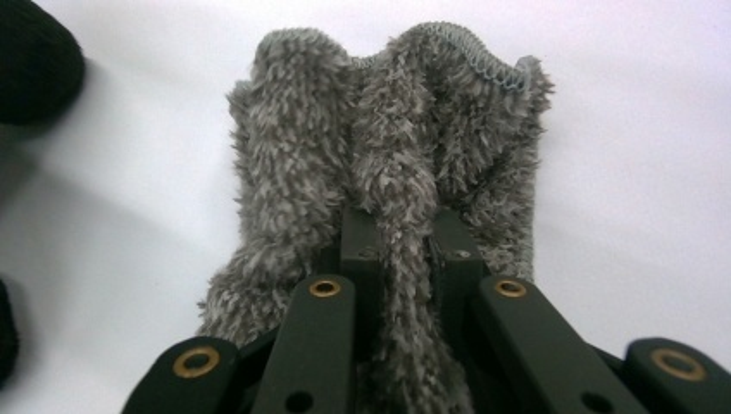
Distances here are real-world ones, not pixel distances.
The distance separating the spot at pixel column 580, row 302 and the spot at pixel column 47, row 80 is roughly 234mm.
The spot at pixel column 137, row 244 sits 151mm from the camera.
The camera sees the spot at pixel column 418, row 68 at a depth of 105mm.
The camera's distance to the spot at pixel column 47, row 80 comes out to 167mm.
The range from the camera to the spot at pixel column 616, row 276 is 119mm.
A straight line from the spot at pixel column 137, row 244 to the spot at pixel column 502, row 37 would be 174mm long.
